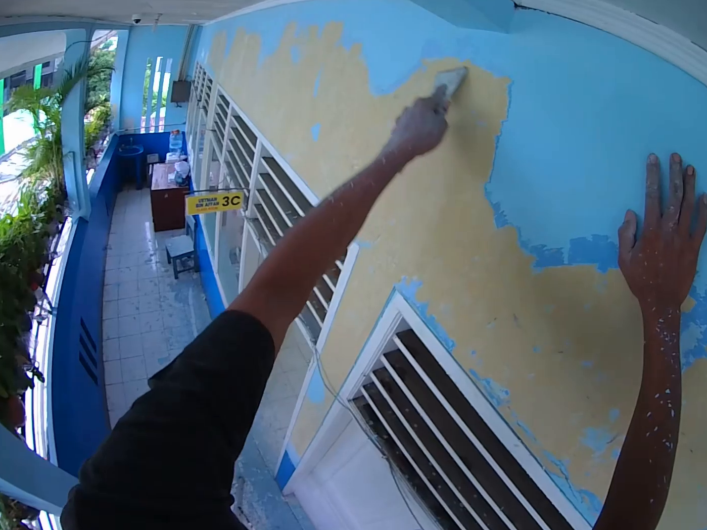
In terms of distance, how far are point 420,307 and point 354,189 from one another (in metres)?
0.334

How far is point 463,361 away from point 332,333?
49.2cm

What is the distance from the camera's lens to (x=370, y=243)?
0.723 metres

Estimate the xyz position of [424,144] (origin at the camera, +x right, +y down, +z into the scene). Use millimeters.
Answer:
(98, -167, 401)

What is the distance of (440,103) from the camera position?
42.9 centimetres

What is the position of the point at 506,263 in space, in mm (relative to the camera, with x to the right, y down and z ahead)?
(236, -1, 440)

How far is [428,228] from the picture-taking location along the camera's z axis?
1.872 feet

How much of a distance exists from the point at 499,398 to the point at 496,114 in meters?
0.476

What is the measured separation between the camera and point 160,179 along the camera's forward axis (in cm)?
471.3

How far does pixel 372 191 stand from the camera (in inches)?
14.76

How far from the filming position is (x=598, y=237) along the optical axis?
1.034ft

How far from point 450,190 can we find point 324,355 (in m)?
0.717

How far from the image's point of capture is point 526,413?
0.417 meters

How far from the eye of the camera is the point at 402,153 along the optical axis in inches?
14.96

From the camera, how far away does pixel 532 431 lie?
404 mm

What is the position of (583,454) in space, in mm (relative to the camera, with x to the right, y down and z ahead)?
(363, 307, 322)
